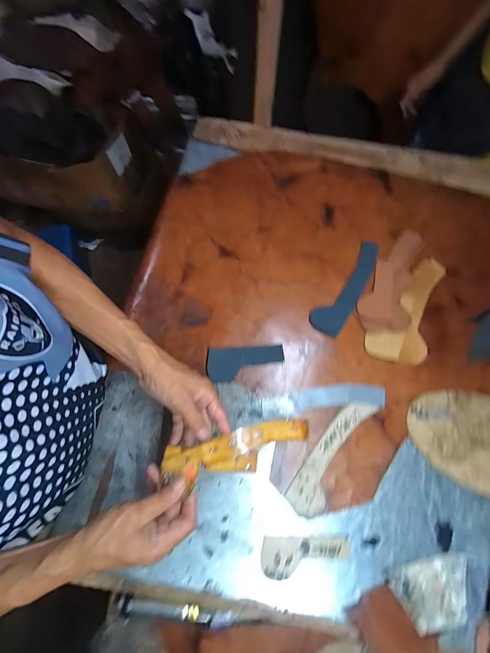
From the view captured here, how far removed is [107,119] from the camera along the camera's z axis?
134.5 cm

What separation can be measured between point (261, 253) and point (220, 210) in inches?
4.96

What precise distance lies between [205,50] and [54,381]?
56.11 inches

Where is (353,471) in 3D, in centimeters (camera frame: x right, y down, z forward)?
(16.6, 22.0, 42.6)

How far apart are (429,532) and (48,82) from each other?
2.032m

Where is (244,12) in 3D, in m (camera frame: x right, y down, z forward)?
(-0.001, -1.171, 1.044)

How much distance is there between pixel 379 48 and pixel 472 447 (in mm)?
1221

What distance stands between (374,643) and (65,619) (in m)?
1.392

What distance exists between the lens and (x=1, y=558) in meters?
0.290

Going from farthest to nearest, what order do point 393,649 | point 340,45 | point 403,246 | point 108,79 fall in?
1. point 108,79
2. point 340,45
3. point 403,246
4. point 393,649

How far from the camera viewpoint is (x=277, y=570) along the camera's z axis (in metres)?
0.388

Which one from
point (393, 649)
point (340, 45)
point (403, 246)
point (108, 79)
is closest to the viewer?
point (393, 649)

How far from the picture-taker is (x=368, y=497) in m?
0.416

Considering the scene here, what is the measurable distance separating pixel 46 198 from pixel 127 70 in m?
0.678

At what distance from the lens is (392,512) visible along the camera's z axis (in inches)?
16.52

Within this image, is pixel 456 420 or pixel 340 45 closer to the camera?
pixel 456 420

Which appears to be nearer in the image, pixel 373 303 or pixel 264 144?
pixel 373 303

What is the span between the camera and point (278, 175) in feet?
1.868

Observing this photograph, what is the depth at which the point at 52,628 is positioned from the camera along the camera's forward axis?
1106mm

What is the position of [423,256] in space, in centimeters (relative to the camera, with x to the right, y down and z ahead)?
(34.0, -13.3, 53.3)

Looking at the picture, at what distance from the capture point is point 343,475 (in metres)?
0.424

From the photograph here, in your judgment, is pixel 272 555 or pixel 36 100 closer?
pixel 272 555

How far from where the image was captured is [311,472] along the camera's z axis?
42.5cm
